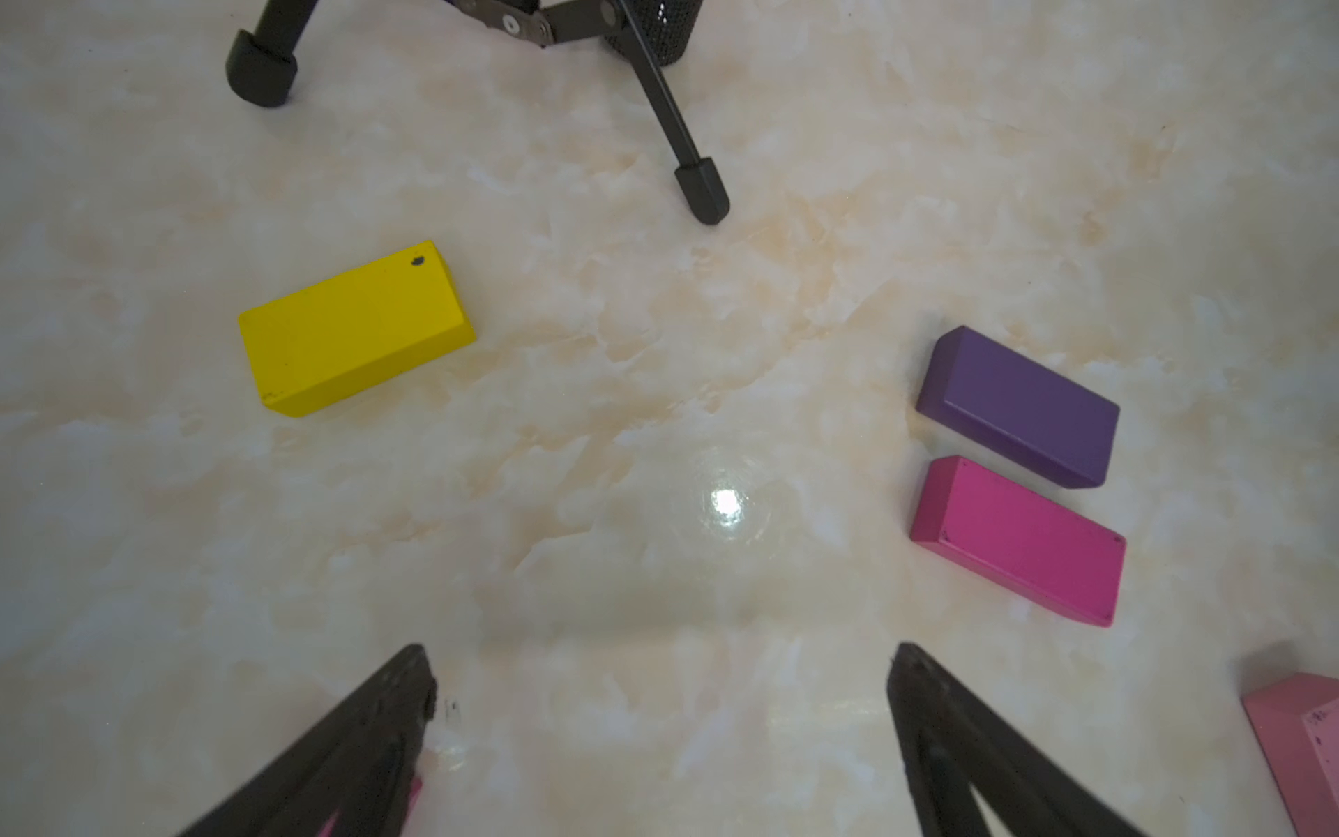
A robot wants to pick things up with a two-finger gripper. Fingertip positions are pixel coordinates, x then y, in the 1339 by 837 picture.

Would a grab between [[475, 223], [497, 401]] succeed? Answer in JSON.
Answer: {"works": false, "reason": "slips"}

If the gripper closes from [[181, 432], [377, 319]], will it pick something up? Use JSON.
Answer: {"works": false, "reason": "finger_hits_object"}

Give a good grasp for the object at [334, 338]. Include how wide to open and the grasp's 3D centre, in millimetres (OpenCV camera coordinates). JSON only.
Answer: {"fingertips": [[346, 263], [401, 409]], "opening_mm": 52, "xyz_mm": [-94, -22, 152]}

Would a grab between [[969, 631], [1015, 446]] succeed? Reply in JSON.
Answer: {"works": false, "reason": "blocked"}

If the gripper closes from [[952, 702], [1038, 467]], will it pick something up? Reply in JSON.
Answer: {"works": false, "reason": "blocked"}

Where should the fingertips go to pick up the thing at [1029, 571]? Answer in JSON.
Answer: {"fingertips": [[886, 481], [1121, 603]]}

